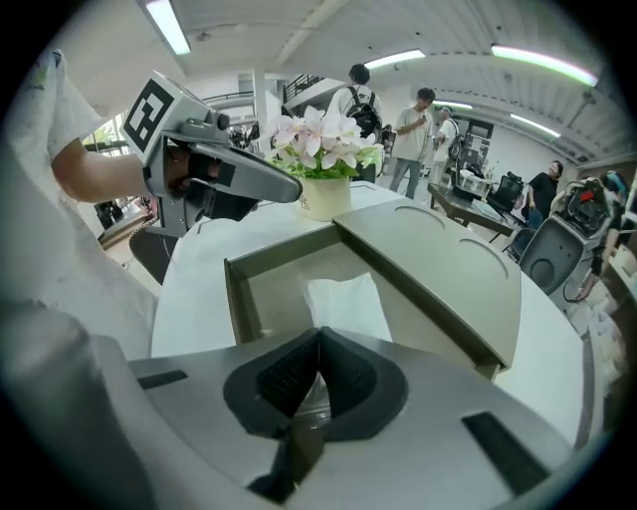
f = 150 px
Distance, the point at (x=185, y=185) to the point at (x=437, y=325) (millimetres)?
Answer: Close to 285 millimeters.
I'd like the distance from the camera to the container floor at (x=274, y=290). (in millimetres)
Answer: Roughly 165 millimeters from the viewpoint.
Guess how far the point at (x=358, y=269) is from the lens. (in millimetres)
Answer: The depth is 184 millimeters.
